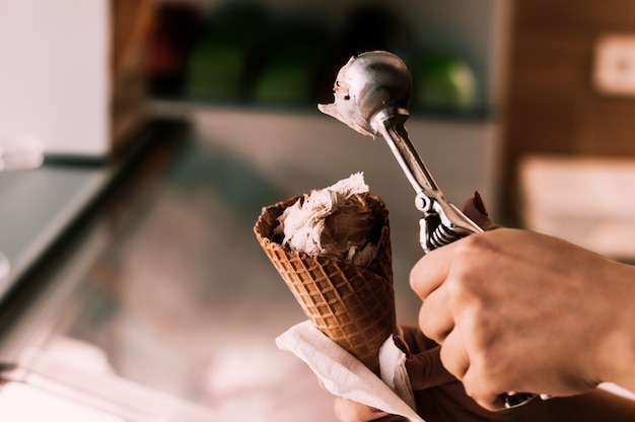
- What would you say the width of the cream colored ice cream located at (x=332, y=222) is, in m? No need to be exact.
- I'd estimate 0.05 m.
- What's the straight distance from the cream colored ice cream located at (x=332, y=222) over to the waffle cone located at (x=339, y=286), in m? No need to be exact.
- 0.04 m or so.
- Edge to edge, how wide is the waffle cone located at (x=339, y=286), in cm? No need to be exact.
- Close to 6 cm.
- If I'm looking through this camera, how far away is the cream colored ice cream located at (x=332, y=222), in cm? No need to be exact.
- Looks like 74 cm.
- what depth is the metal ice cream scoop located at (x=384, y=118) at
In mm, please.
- Looks like 705 mm.
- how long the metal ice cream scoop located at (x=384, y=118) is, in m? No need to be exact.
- Approximately 0.20 m.
